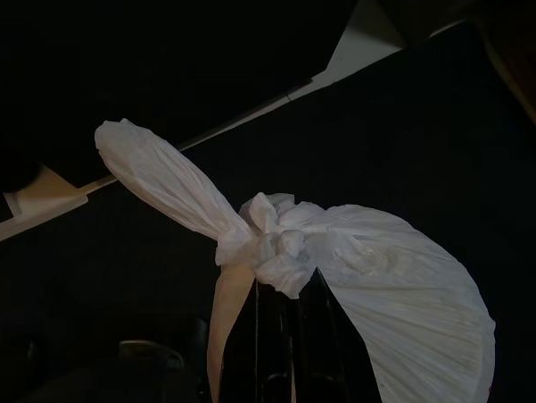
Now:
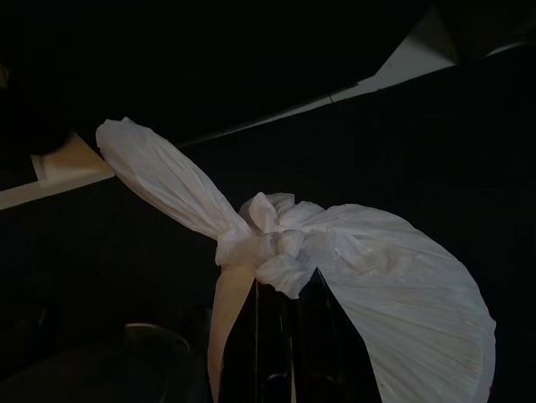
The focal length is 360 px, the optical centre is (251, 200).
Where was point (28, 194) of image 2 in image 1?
[6, 231]
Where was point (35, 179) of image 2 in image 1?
[10, 216]
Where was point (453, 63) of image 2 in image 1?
[399, 48]
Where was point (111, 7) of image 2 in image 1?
[43, 33]
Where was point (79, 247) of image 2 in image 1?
[62, 275]
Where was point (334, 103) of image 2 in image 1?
[293, 101]
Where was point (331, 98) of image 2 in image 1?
[289, 97]
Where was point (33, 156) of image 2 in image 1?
[6, 194]
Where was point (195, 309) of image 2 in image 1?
[185, 319]
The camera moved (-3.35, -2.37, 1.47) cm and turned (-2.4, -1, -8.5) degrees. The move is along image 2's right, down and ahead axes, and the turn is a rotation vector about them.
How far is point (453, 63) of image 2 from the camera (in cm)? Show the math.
In image 1: (399, 48)
Lens distortion: small
Corrected for the turn = (399, 48) rotated by (2.4, 1, 8.5) degrees = (432, 53)
Parallax in x = 432 - 453 = -21 px
Pixels from centre = 432 - 251 = 181 px
Depth = (focal length * move right - pixels from centre * move ahead) / parallax = (360 * (-3.35) - 181 * 1.47) / (-21) = (-1206 - 266.07) / (-21) = -1472.07 / (-21) = 70.1 cm
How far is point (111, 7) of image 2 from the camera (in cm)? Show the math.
In image 1: (43, 33)
Lens distortion: small
Corrected for the turn = (43, 33) rotated by (2.4, 1, 8.5) degrees = (75, -13)
Parallax in x = 75 - 111 = -36 px
Pixels from centre = 75 - 251 = -176 px
Depth = (focal length * move right - pixels from centre * move ahead) / parallax = (360 * (-3.35) - (-176) * 1.47) / (-36) = (-1206 - (-258.72)) / (-36) = -947.28 / (-36) = 26.3 cm
